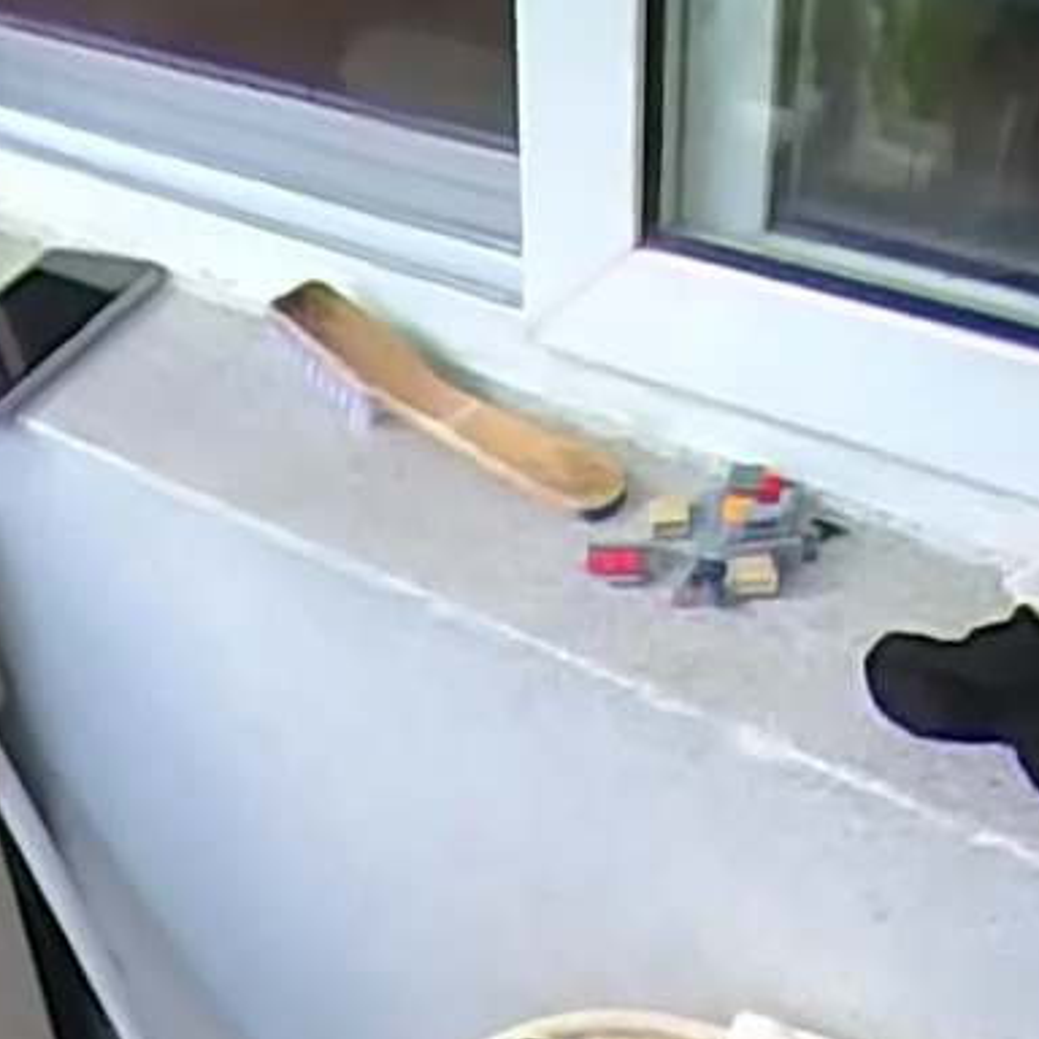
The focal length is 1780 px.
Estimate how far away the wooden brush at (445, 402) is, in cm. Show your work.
Edge pixels: (273, 301), (621, 507)
True size across the line of sight ≈ 18.3 cm
Size in pixels = sqrt((621 - 273)^2 + (507 - 301)^2) = 404 px
Depth = focal length * true size / size in pixels = 1780 * 18.3 / 404 = 80.6 cm
